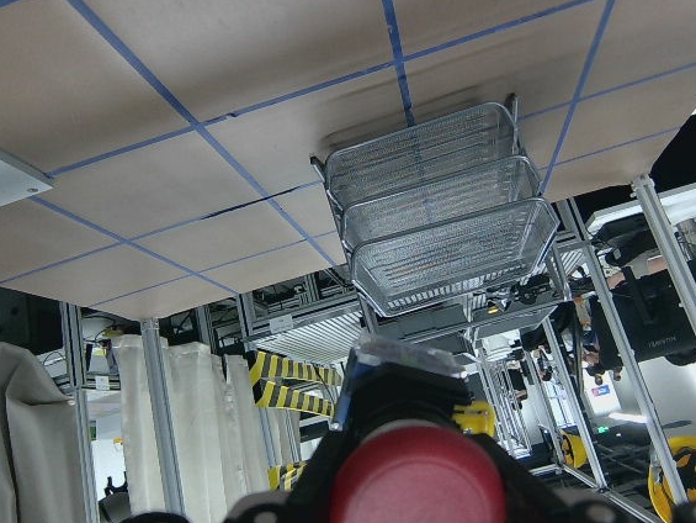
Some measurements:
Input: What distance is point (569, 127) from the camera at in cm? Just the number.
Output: 89.8
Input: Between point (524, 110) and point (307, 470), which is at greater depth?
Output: point (524, 110)
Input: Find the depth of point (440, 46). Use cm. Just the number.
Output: 61.4
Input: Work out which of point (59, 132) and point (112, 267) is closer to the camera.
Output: point (59, 132)
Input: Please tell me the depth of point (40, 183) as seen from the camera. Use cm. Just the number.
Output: 67.0
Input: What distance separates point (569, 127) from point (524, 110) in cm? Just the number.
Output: 13.8
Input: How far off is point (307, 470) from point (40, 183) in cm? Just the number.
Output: 65.6
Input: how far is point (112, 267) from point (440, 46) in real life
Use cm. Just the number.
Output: 68.9
